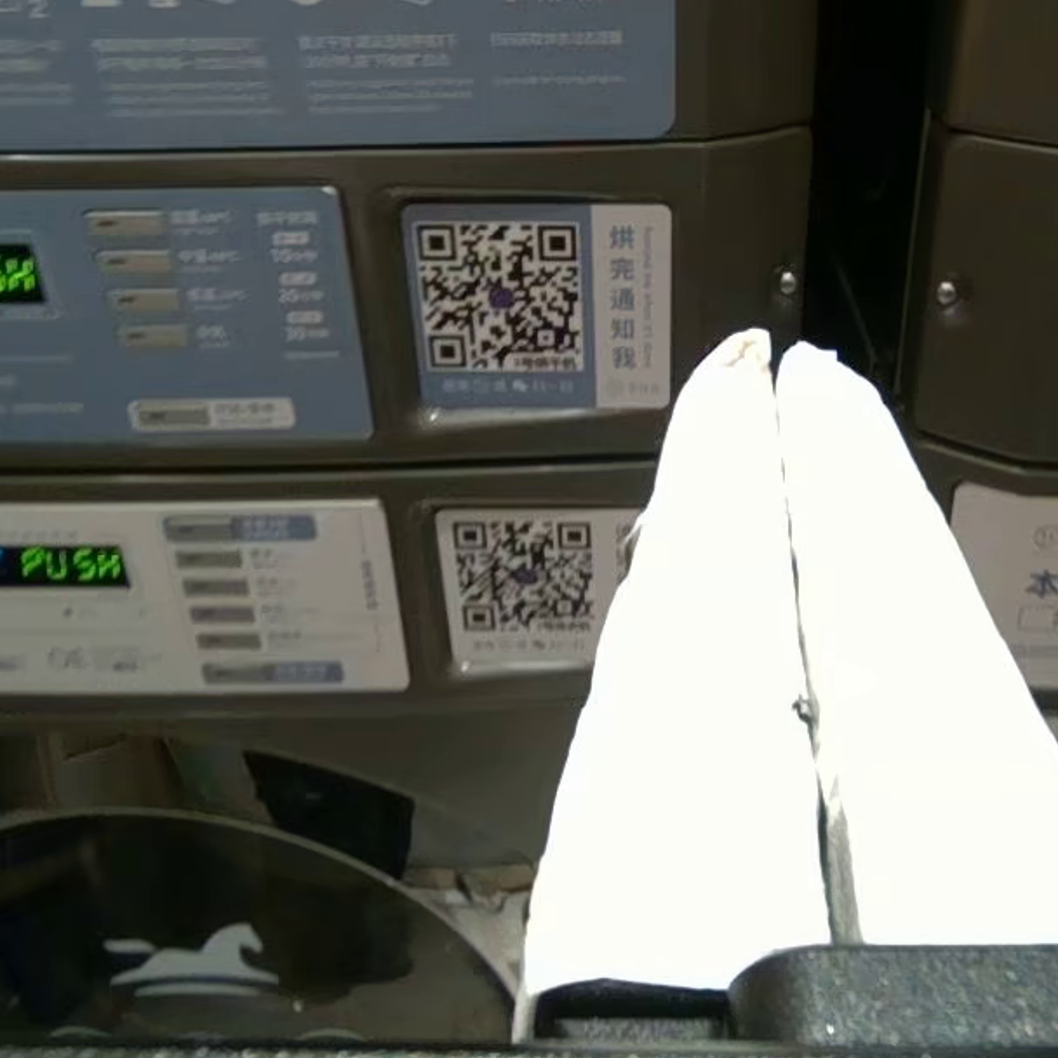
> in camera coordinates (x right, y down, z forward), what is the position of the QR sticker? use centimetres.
-6.3, -7.4, 43.8
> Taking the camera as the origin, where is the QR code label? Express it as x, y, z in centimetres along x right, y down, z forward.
-5.9, 4.4, 50.9
